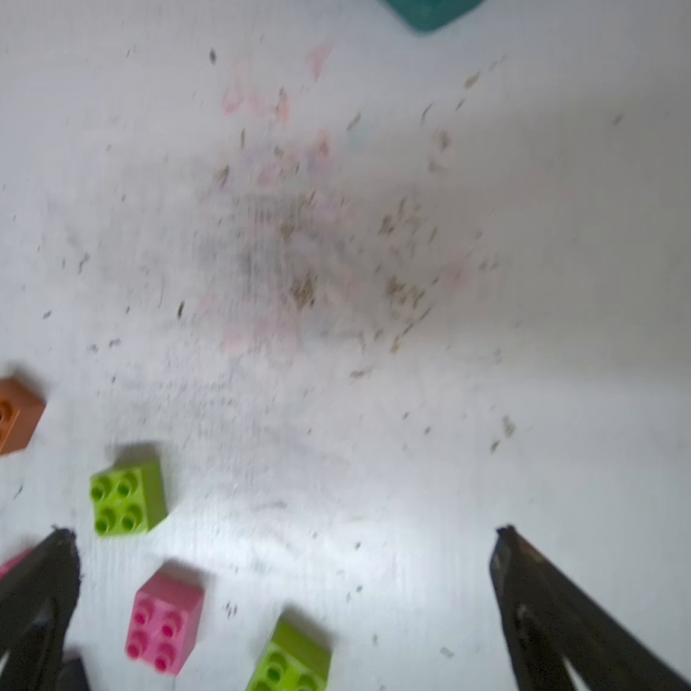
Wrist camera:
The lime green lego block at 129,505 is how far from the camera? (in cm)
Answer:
21.8 centimetres
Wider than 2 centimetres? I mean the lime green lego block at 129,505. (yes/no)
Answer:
Yes
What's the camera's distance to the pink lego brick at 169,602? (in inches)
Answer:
8.4 inches
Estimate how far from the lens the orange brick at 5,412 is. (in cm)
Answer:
23.3 centimetres
